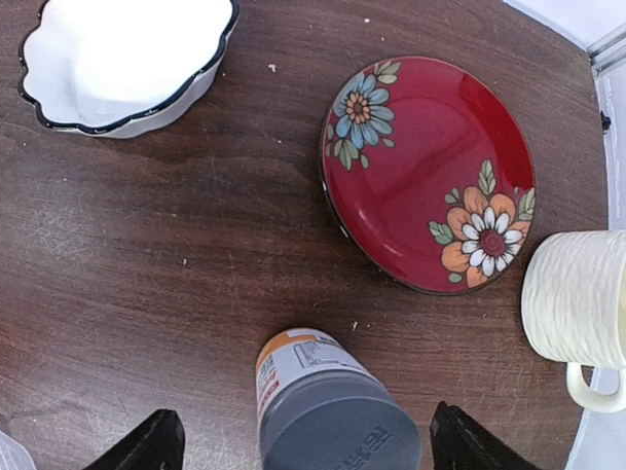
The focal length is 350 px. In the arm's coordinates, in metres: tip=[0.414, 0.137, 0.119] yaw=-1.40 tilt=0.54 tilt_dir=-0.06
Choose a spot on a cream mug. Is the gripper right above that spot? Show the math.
Cream mug: pixel (575, 285)
Spot straight below the gripper: (307, 430)
Error right in the image ≈ 0.178 m
Error up in the image ≈ 0.034 m
Image right, in the arm's axes = (cos(yaw), sin(yaw)) = (cos(-1.40), sin(-1.40)) = (0.170, -0.985)
Image up, in the arm's axes = (-sin(yaw), cos(yaw)) = (0.985, 0.170)
Move = error right * image right + error up * image up = 0.178 * (0.170, -0.985) + 0.034 * (0.985, 0.170) = (0.064, -0.170) m
New position = tip + move = (0.414, 0.137) + (0.064, -0.170) = (0.478, -0.033) m
Length of the move = sqrt(0.064^2 + (-0.170)^2) = 0.182 m
Lined up (within 0.02 m)? 0.182 >= 0.02, so no
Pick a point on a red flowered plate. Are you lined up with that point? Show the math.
Red flowered plate: pixel (428, 175)
Spot straight below the gripper: (307, 430)
Error right in the image ≈ 0.093 m
Error up in the image ≈ 0.110 m
Image right, in the arm's axes = (cos(yaw), sin(yaw)) = (cos(-1.40), sin(-1.40)) = (0.170, -0.985)
Image up, in the arm's axes = (-sin(yaw), cos(yaw)) = (0.985, 0.170)
Move = error right * image right + error up * image up = 0.093 * (0.170, -0.985) + 0.110 * (0.985, 0.170) = (0.124, -0.073) m
New position = tip + move = (0.414, 0.137) + (0.124, -0.073) = (0.538, 0.064) m
Length of the move = sqrt(0.124^2 + (-0.073)^2) = 0.144 m
Lined up (within 0.02 m)? 0.144 >= 0.02, so no
